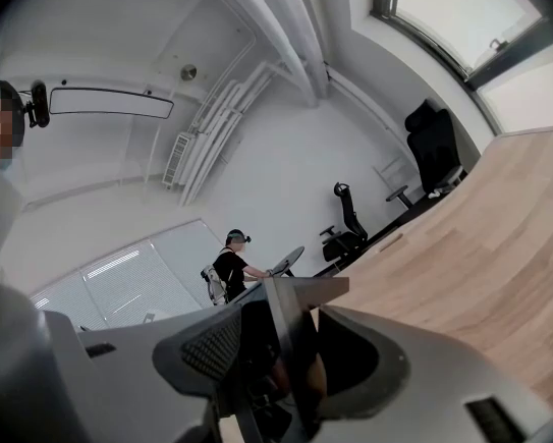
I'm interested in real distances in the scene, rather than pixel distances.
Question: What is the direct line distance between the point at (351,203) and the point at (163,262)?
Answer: around 2.70 m

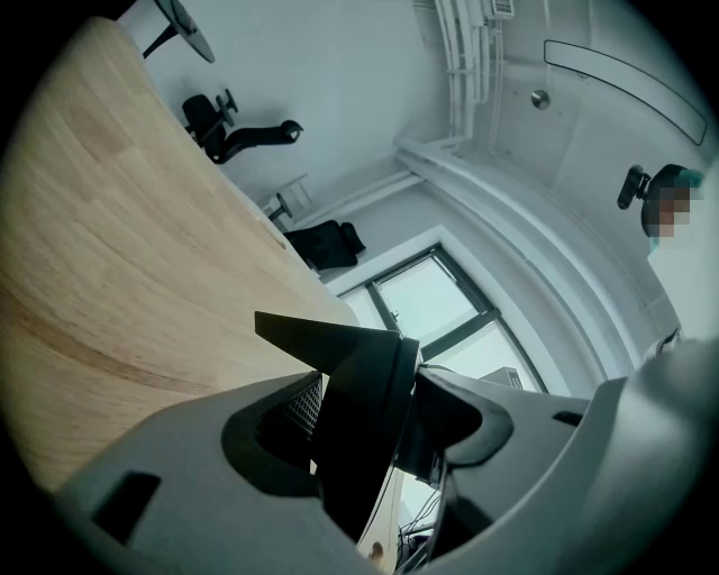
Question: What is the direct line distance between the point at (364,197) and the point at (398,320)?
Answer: around 1.38 m

